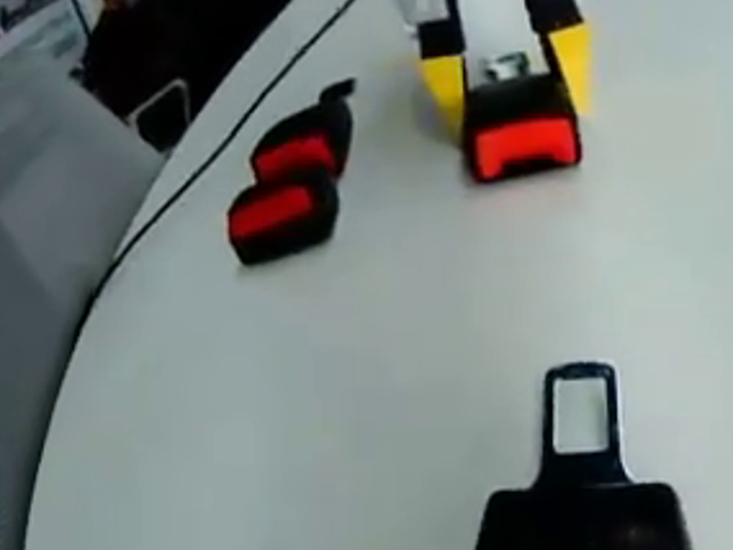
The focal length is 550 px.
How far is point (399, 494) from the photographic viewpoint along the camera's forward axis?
0.509 ft

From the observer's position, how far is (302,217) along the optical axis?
0.818 ft

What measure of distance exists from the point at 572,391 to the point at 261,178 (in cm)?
20.9

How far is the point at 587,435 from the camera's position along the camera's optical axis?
130 mm

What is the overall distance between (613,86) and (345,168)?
163mm

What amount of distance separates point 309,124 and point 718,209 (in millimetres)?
216

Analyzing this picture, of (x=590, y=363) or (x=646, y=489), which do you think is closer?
(x=646, y=489)

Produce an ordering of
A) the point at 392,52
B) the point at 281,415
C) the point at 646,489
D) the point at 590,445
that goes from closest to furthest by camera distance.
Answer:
the point at 646,489 < the point at 590,445 < the point at 281,415 < the point at 392,52

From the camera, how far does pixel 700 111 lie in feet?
0.789

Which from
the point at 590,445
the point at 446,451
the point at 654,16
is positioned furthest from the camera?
the point at 654,16

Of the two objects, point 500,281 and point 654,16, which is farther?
point 654,16

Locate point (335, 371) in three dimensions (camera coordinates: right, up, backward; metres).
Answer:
(-0.012, -0.035, -0.203)

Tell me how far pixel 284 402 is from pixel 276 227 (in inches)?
3.37

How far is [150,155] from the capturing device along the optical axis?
1.533ft

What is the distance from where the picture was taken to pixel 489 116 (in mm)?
237

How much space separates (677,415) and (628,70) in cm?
24.8

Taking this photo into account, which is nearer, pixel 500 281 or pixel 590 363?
pixel 590 363

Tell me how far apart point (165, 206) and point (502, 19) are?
317mm

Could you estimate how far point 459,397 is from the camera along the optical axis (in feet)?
0.563

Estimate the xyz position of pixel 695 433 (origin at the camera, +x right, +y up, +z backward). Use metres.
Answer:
(0.091, -0.044, -0.128)

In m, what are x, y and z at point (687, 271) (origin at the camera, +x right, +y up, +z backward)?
(0.113, 0.004, -0.170)

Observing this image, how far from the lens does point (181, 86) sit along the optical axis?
165.9 centimetres

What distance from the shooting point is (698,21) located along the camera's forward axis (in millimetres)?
334
